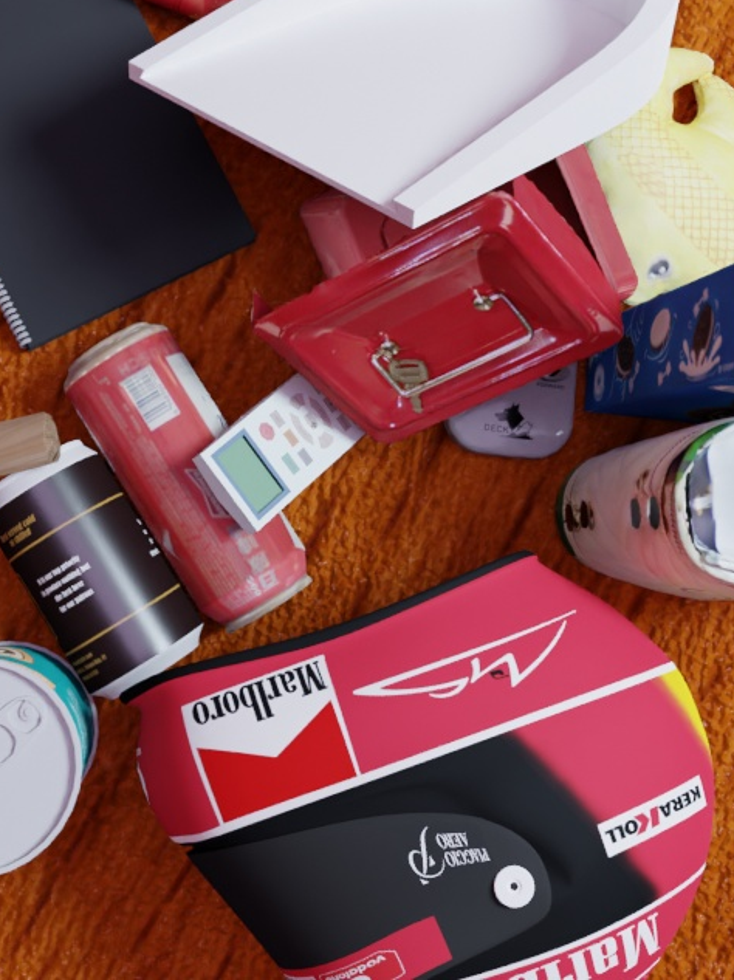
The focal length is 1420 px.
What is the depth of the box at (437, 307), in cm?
75.7
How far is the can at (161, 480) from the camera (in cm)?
77.7
